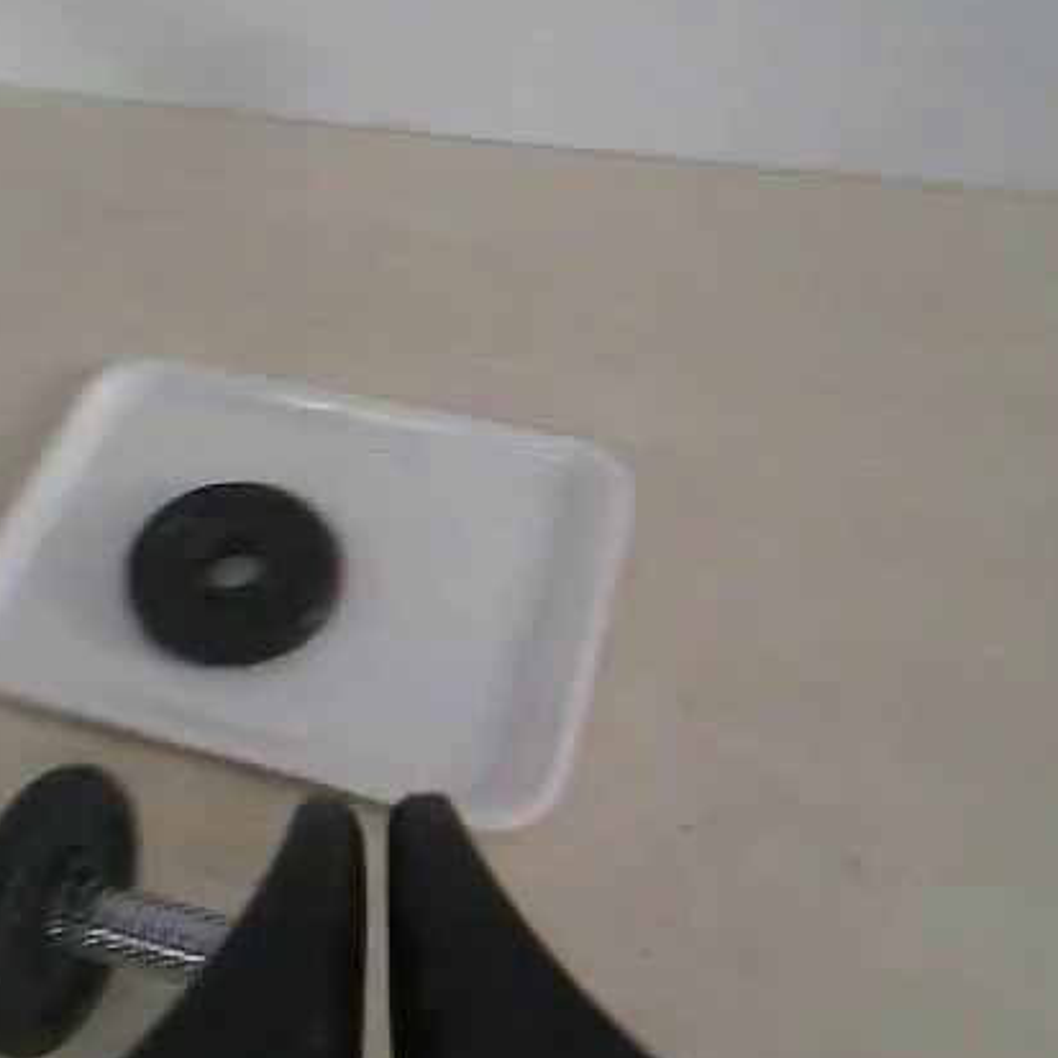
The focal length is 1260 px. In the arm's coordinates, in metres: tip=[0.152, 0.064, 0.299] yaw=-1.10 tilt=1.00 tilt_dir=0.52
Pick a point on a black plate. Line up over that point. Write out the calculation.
Black plate: pixel (234, 569)
Going straight down, the gripper lands: below the image
Gap right in the image: about -0.084 m
Gap up in the image: about 0.271 m
Image right, in the arm's axes = (cos(yaw), sin(yaw)) = (cos(-1.10), sin(-1.10)) = (0.454, -0.891)
Image up, in the arm's axes = (-sin(yaw), cos(yaw)) = (0.891, 0.454)
Move = gap right * image right + gap up * image up = -0.084 * (0.454, -0.891) + 0.271 * (0.891, 0.454) = (0.203, 0.198) m
New position = tip + move = (0.152, 0.064) + (0.203, 0.198) = (0.355, 0.262) m
Distance to move = sqrt(0.203^2 + 0.198^2) = 0.284 m
Lined up to begin with (within 0.02 m)? 0.284 >= 0.02, so no
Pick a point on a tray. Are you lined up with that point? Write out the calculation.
Tray: pixel (470, 628)
Going straight down, the gripper lands: below the image
Gap right in the image: about 0.015 m
Gap up in the image: about 0.238 m
Image right, in the arm's axes = (cos(yaw), sin(yaw)) = (cos(-1.10), sin(-1.10)) = (0.454, -0.891)
Image up, in the arm's axes = (-sin(yaw), cos(yaw)) = (0.891, 0.454)
Move = gap right * image right + gap up * image up = 0.015 * (0.454, -0.891) + 0.238 * (0.891, 0.454) = (0.219, 0.095) m
New position = tip + move = (0.152, 0.064) + (0.219, 0.095) = (0.371, 0.159) m
Distance to move = sqrt(0.219^2 + 0.095^2) = 0.239 m
Lined up (within 0.02 m)? 0.239 >= 0.02, so no
